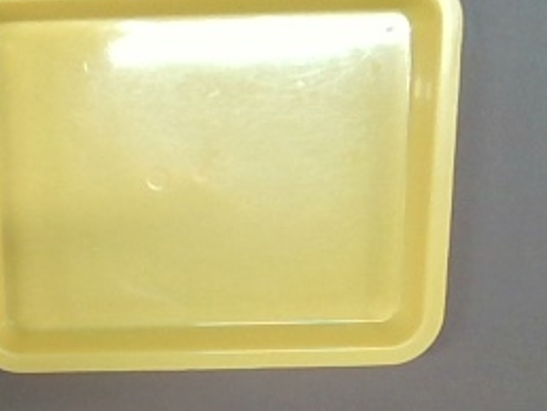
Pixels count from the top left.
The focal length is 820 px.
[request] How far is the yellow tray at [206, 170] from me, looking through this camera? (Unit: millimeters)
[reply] 582mm
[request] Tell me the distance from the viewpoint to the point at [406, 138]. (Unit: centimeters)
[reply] 59.7cm
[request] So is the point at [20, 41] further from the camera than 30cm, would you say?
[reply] yes
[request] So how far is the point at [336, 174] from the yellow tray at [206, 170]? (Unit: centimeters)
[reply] 9.0cm
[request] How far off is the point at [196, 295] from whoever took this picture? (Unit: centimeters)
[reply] 59.1cm
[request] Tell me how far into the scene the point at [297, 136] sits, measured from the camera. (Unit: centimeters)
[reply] 58.8cm
